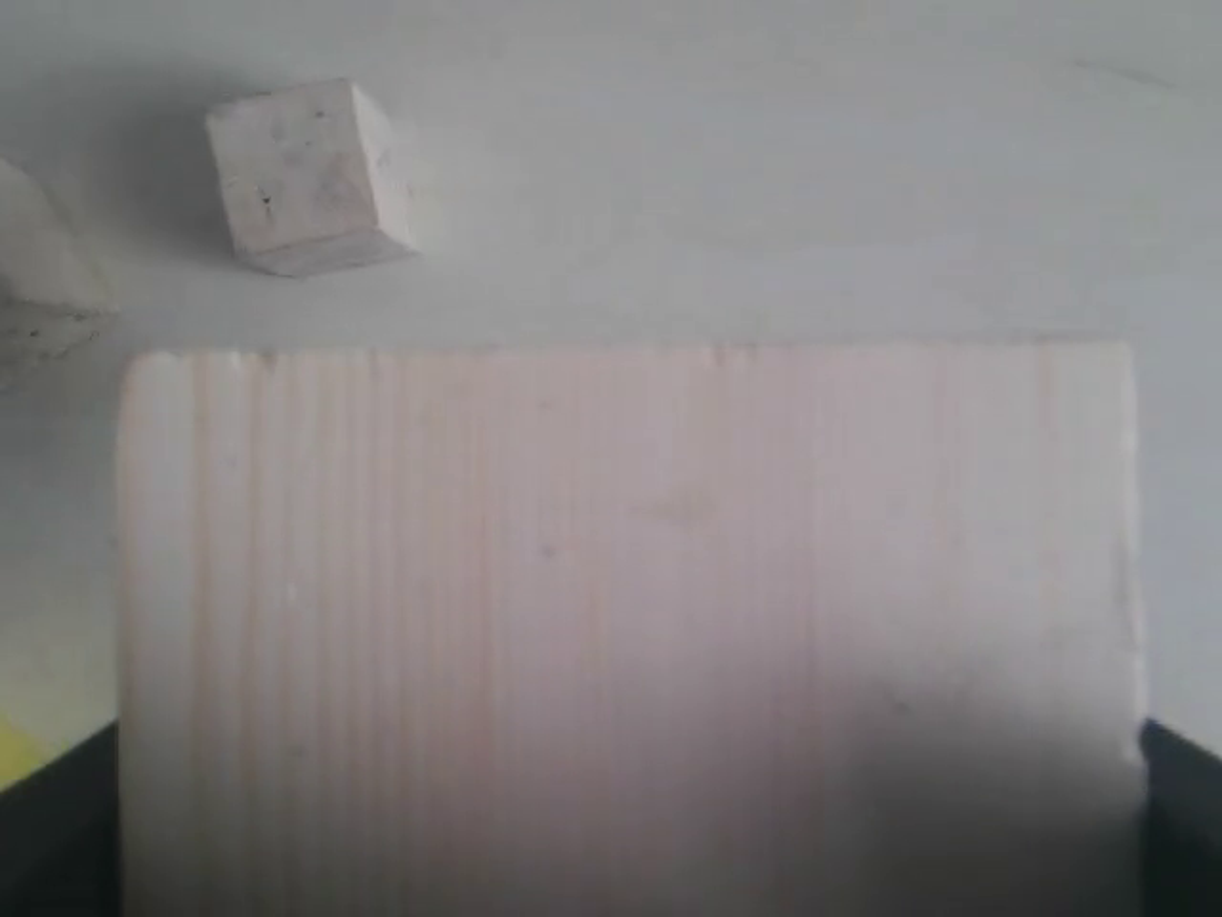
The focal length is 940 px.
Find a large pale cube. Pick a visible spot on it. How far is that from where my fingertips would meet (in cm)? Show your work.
Where the fingertips would meet: pixel (620, 686), depth ≈ 12.0 cm
Large pale cube: pixel (308, 157), depth ≈ 24.7 cm
Forward = object depth − fingertip depth = 24.7 − 12.0 = 12.7 cm
Right of the fingertips ≈ -8.0 cm
Down from the fingertips ≈ -10.3 cm
Distance = √(forward² + right² + down²) = √(12.7² + (-8.0)² + (-10.3)²) = 18.2 cm
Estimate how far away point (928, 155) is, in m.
0.277
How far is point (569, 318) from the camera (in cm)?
28.2
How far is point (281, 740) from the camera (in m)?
0.063
